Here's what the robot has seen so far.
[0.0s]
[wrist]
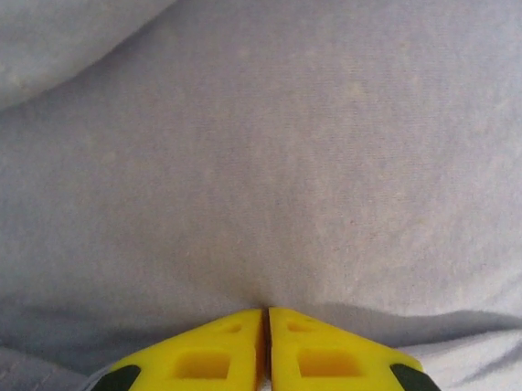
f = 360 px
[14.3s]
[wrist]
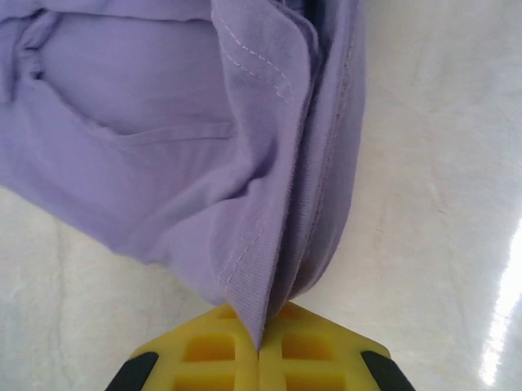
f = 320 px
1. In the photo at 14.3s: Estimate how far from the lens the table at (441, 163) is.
0.183 meters
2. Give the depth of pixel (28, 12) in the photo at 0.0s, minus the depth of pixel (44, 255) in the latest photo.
-0.251 meters
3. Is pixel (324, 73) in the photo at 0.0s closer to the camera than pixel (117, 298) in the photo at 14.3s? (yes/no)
yes
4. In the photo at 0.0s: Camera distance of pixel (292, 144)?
0.078 meters
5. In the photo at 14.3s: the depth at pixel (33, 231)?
0.321 meters
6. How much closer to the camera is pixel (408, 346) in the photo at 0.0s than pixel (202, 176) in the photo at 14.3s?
0.139 meters
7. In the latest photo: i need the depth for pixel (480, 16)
0.175 meters
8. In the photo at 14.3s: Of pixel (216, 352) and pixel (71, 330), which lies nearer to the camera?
pixel (216, 352)
